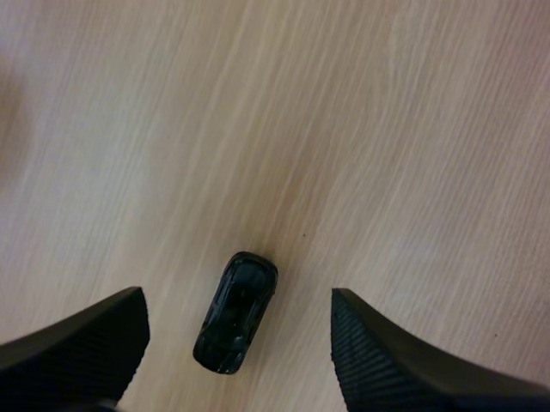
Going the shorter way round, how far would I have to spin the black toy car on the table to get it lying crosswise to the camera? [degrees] 66°
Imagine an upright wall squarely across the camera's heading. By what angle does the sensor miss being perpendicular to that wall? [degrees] 4°
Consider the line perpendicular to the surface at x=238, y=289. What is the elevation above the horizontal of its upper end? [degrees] 82°
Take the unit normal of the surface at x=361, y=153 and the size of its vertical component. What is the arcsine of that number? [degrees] 90°
